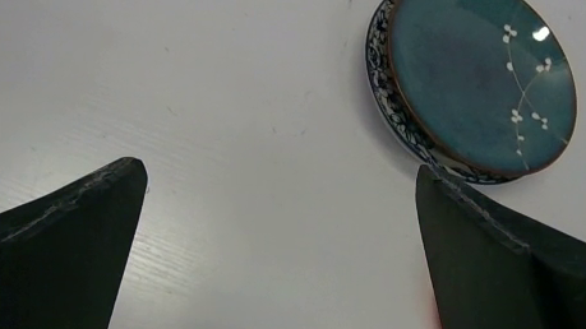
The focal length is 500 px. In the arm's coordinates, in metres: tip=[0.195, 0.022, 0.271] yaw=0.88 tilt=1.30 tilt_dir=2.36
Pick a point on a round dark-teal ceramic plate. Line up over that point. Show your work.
Round dark-teal ceramic plate: at (480, 68)
Going straight down, the gripper lands at: (182, 266)
Offset right in the picture ≈ 0.268 m
Offset up in the picture ≈ 0.197 m
Picture right, in the arm's axes = (cos(yaw), sin(yaw)) = (cos(0.88), sin(0.88)) = (0.637, 0.771)
Picture up, in the arm's axes = (-sin(yaw), cos(yaw)) = (-0.771, 0.637)
Move = offset right · picture right + offset up · picture up = 0.268 · (0.637, 0.771) + 0.197 · (-0.771, 0.637) = (0.019, 0.332) m
Target = tip + move = (0.195, 0.022) + (0.019, 0.332) = (0.214, 0.354) m
Length of the move = √(0.019² + 0.332²) = 0.333 m
Lined up before the move (within 0.02 m)? 0.333 ≥ 0.02, so no
